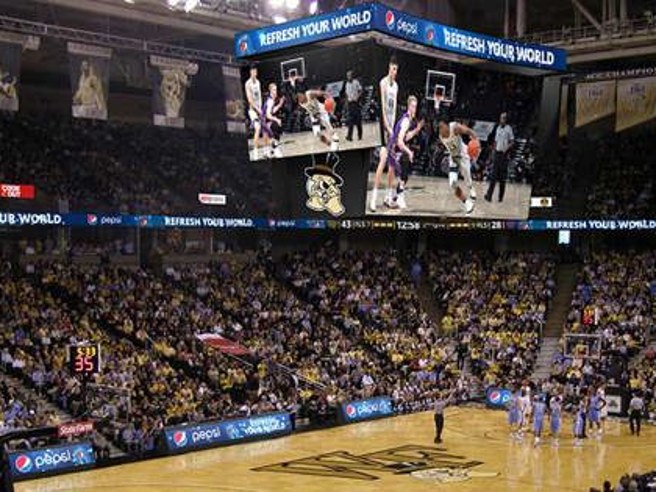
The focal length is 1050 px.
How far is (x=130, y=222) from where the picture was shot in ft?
126

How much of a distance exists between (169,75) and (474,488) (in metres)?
16.6

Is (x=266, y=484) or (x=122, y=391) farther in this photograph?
(x=122, y=391)

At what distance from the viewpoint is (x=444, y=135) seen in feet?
84.2

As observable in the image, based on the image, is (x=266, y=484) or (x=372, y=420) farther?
(x=372, y=420)

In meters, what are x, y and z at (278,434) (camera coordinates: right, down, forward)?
(-1.48, 5.69, 31.58)

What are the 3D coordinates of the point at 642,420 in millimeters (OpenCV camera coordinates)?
(10231, 5687, 34249)

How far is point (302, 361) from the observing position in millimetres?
37554

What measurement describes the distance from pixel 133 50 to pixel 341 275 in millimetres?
16247

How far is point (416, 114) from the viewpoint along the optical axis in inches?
979

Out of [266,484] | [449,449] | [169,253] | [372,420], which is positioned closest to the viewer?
[266,484]

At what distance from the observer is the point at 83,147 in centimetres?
4217

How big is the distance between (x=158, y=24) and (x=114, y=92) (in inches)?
513

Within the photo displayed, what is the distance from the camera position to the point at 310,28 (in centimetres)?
2403

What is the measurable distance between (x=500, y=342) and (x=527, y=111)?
14996 millimetres

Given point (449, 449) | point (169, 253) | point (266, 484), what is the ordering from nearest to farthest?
point (266, 484), point (449, 449), point (169, 253)

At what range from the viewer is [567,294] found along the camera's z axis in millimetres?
44844

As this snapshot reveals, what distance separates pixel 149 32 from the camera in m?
38.1

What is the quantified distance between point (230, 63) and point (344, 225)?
1375 cm

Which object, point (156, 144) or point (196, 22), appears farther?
point (156, 144)

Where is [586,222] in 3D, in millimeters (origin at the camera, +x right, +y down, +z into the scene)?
(10796, -978, 43976)

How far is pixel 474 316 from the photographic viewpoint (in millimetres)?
43168

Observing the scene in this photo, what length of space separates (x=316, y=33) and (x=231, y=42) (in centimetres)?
1573
